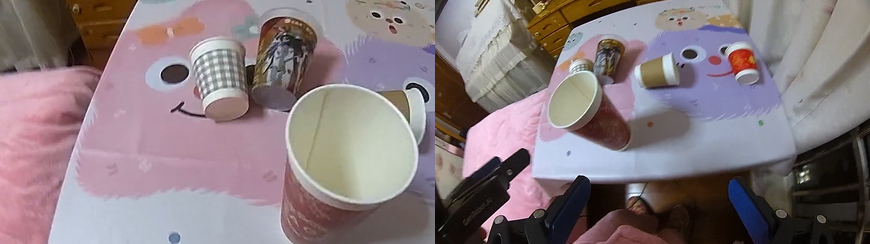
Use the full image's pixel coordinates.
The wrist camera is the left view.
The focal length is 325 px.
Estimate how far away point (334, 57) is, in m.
0.48
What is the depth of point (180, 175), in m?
0.38
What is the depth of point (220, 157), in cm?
38.9
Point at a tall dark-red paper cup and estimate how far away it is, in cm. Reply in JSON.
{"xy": [339, 168], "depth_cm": 26.5}
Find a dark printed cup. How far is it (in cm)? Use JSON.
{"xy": [283, 61], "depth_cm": 37.8}
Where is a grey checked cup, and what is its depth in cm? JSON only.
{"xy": [218, 80], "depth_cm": 37.0}
